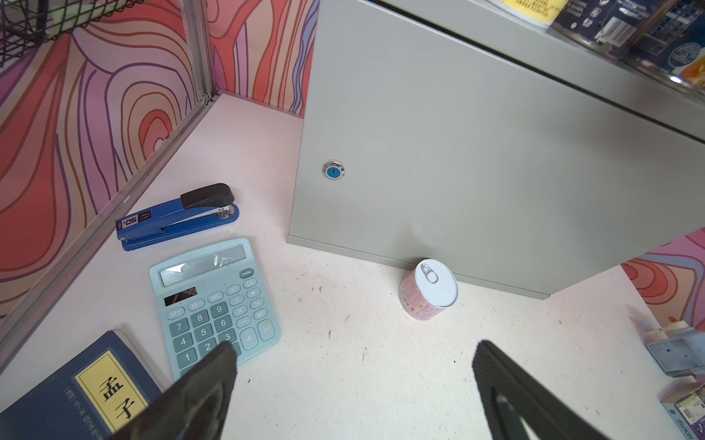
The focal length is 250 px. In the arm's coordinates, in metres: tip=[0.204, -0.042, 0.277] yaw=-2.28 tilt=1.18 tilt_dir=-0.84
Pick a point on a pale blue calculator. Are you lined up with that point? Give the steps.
Pale blue calculator: pixel (213, 305)
Where the gripper would land, going straight down: (281, 411)
Offset right in the picture ≈ -0.104 m
Offset up in the picture ≈ 0.100 m
Picture right, in the arm's axes = (cos(yaw), sin(yaw)) = (cos(-2.28), sin(-2.28)) = (-0.651, -0.759)
Picture up, in the arm's axes = (-sin(yaw), cos(yaw)) = (0.759, -0.651)
Move = offset right × picture right + offset up × picture up = -0.104 × (-0.651, -0.759) + 0.100 × (0.759, -0.651) = (0.144, 0.014) m
New position = tip + move = (0.204, -0.042) + (0.144, 0.014) = (0.348, -0.028) m
Length of the move = √(0.144² + 0.014²) = 0.145 m
Lined up (within 0.02 m)? 0.145 ≥ 0.02, so no
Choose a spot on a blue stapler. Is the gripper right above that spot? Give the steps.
Blue stapler: pixel (179, 216)
Where the gripper would land, going straight down: (281, 411)
Offset right in the picture ≈ -0.182 m
Offset up in the picture ≈ 0.205 m
Picture right, in the arm's axes = (cos(yaw), sin(yaw)) = (cos(-2.28), sin(-2.28)) = (-0.651, -0.759)
Picture up, in the arm's axes = (-sin(yaw), cos(yaw)) = (0.759, -0.651)
Move = offset right × picture right + offset up × picture up = -0.182 × (-0.651, -0.759) + 0.205 × (0.759, -0.651) = (0.274, 0.005) m
New position = tip + move = (0.204, -0.042) + (0.274, 0.005) = (0.478, -0.037) m
Length of the move = √(0.274² + 0.005²) = 0.274 m
Lined up (within 0.02 m)? 0.274 ≥ 0.02, so no
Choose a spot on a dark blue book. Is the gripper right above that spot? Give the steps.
Dark blue book: pixel (76, 388)
Where the gripper would land, going straight down: (281, 411)
Offset right in the picture ≈ -0.202 m
Offset up in the picture ≈ 0.015 m
Picture right, in the arm's axes = (cos(yaw), sin(yaw)) = (cos(-2.28), sin(-2.28)) = (-0.651, -0.759)
Picture up, in the arm's axes = (-sin(yaw), cos(yaw)) = (0.759, -0.651)
Move = offset right × picture right + offset up × picture up = -0.202 × (-0.651, -0.759) + 0.015 × (0.759, -0.651) = (0.143, 0.144) m
New position = tip + move = (0.204, -0.042) + (0.143, 0.144) = (0.347, 0.102) m
Length of the move = √(0.143² + 0.144²) = 0.203 m
Lined up (within 0.02 m)? 0.203 ≥ 0.02, so no
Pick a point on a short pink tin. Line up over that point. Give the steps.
Short pink tin: pixel (429, 290)
Where the gripper would land, going straight down: (281, 411)
Offset right in the picture ≈ 0.190 m
Offset up in the picture ≈ 0.138 m
Picture right, in the arm's axes = (cos(yaw), sin(yaw)) = (cos(-2.28), sin(-2.28)) = (-0.651, -0.759)
Picture up, in the arm's axes = (-sin(yaw), cos(yaw)) = (0.759, -0.651)
Move = offset right × picture right + offset up × picture up = 0.190 × (-0.651, -0.759) + 0.138 × (0.759, -0.651) = (-0.019, -0.234) m
New position = tip + move = (0.204, -0.042) + (-0.019, -0.234) = (0.185, -0.276) m
Length of the move = √((-0.019)² + (-0.234)²) = 0.235 m
Already lined up (within 0.02 m)? 0.235 ≥ 0.02, so no
